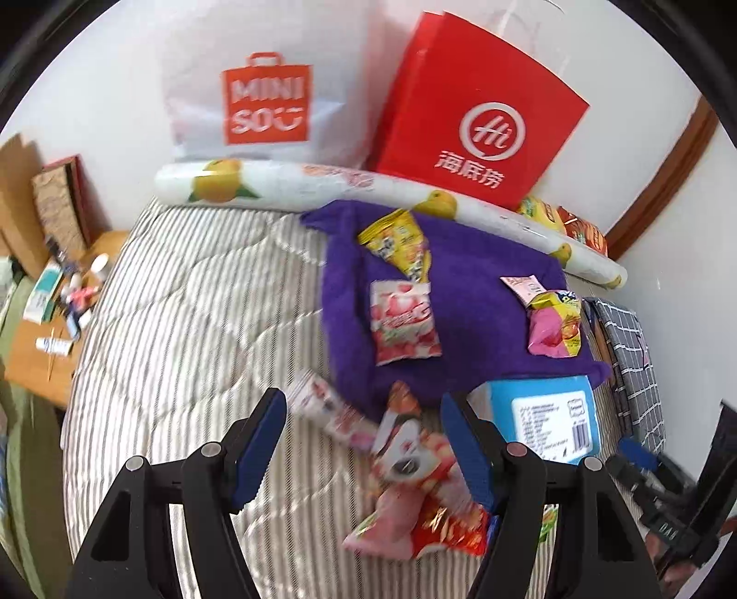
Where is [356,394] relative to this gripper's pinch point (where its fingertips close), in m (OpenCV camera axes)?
(-0.005, 0.014, 0.053)

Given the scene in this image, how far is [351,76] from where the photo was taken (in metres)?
0.192

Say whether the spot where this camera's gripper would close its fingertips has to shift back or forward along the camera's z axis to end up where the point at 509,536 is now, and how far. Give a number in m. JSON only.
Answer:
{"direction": "back", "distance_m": 0.088}

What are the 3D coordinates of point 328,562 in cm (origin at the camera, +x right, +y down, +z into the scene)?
(-2.5, 17.5, 14.8)

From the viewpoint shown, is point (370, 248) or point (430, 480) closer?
point (430, 480)

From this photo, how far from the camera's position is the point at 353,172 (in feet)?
0.894

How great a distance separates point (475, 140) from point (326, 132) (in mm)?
175

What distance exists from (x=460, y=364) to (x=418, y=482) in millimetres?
142

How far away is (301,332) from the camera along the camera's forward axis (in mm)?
239

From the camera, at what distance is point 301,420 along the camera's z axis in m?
0.202

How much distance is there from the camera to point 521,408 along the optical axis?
0.613ft

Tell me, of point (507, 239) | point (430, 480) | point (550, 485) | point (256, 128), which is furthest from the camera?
point (507, 239)

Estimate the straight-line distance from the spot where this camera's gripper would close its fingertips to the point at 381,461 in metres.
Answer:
0.057

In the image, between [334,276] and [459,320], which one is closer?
[334,276]

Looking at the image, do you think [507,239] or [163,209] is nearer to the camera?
[163,209]

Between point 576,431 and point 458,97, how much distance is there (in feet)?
1.167

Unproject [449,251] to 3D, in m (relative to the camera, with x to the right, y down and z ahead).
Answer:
(0.106, -0.086, 0.334)

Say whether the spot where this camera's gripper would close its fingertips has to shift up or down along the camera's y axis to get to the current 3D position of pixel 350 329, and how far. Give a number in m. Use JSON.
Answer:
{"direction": "up", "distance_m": 0.028}

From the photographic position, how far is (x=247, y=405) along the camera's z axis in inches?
7.69

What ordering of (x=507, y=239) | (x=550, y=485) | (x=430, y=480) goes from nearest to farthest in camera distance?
(x=550, y=485) < (x=430, y=480) < (x=507, y=239)

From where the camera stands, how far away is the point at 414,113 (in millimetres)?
247

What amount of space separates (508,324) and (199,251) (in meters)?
0.355

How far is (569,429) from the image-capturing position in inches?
7.43

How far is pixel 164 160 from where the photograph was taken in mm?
336

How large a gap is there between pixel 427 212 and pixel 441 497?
285 mm

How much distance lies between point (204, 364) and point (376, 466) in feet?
0.499

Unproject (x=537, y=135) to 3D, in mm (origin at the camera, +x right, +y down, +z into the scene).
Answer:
(219, -233, 249)
